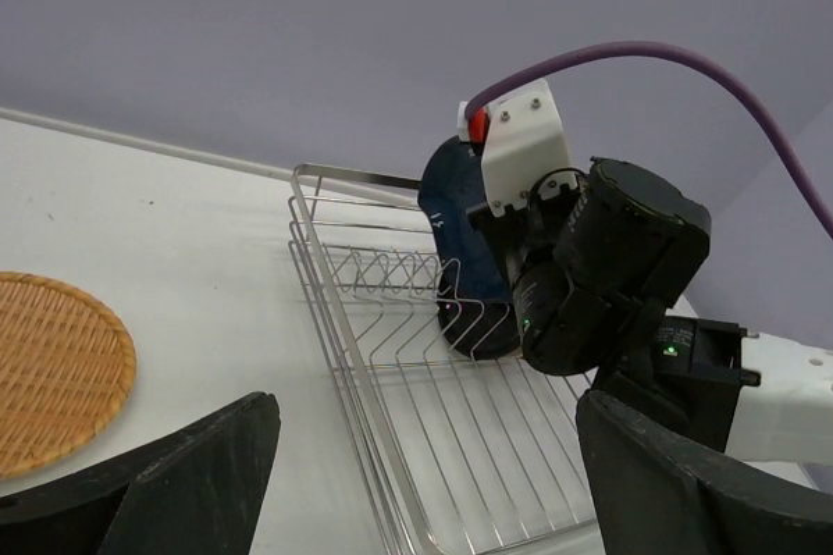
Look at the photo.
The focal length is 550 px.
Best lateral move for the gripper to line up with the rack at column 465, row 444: right.
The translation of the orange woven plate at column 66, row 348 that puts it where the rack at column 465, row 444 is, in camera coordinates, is 30.8 cm right, 9.5 cm down and 12.1 cm forward.
